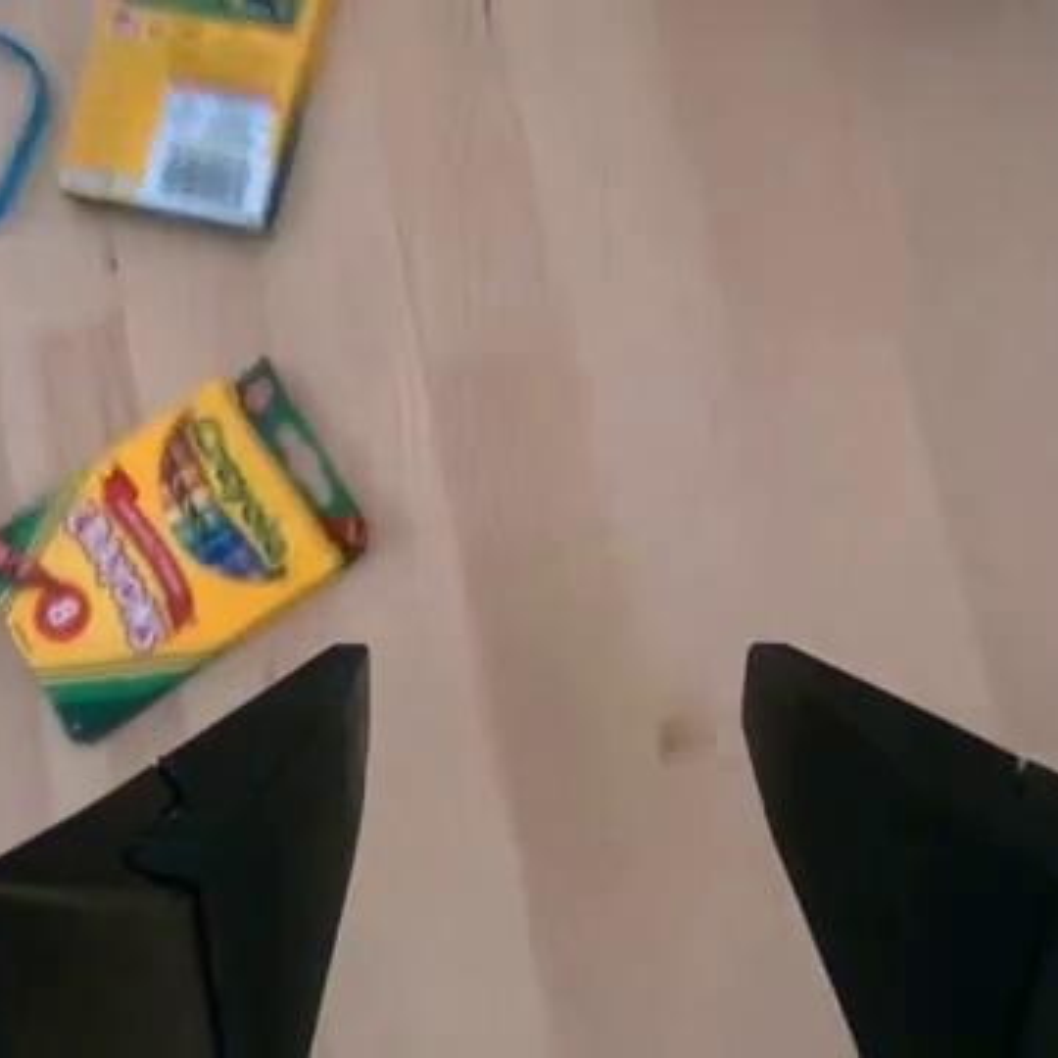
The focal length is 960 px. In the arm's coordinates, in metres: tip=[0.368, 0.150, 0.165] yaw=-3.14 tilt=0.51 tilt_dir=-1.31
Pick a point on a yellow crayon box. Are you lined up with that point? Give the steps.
Yellow crayon box: pixel (198, 69)
Spot straight below the gripper: (597, 665)
Error right in the picture ≈ -0.125 m
Error up in the picture ≈ 0.188 m
Picture right, in the arm's axes = (cos(yaw), sin(yaw)) = (cos(-3.14), sin(-3.14)) = (-1.000, -0.002)
Picture up, in the arm's axes = (-sin(yaw), cos(yaw)) = (0.002, -1.000)
Move = error right × picture right + error up × picture up = -0.125 × (-1.000, -0.002) + 0.188 × (0.002, -1.000) = (0.125, -0.188) m
Goal = tip + move = (0.368, 0.150) + (0.125, -0.188) = (0.493, -0.038) m
Distance to move = √(0.125² + (-0.188)²) = 0.226 m
Lined up (within 0.02 m)? 0.226 ≥ 0.02, so no
